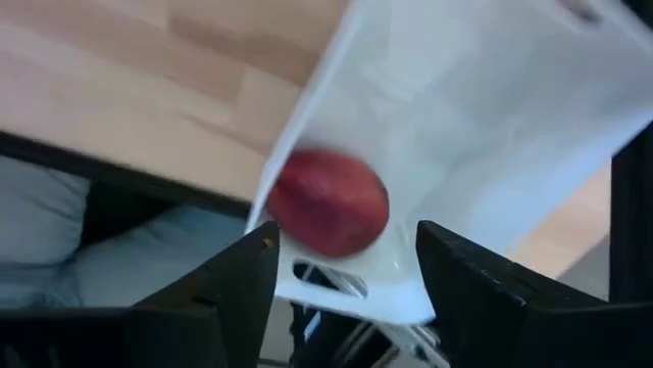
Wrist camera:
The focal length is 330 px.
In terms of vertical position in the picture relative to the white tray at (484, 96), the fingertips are further down.
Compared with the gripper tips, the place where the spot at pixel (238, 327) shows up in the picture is lower.
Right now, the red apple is 85 mm from the gripper tips.
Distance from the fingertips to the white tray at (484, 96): 164 mm.
